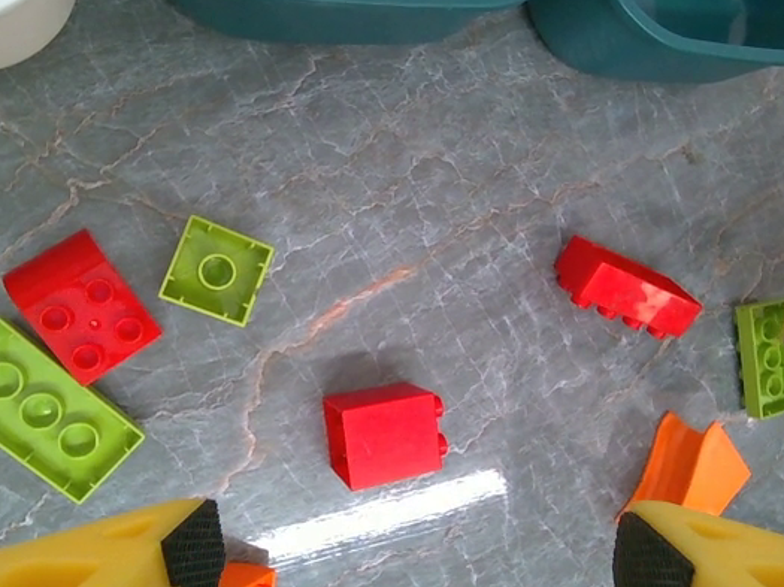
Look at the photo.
Query: Panning which way, right or left, would be a mistake if you want the green square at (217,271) centred in the shot?
Result: right
Query: Suppose the green square gets bumped rightward in the photo. Does that move it toward the centre?
Result: yes
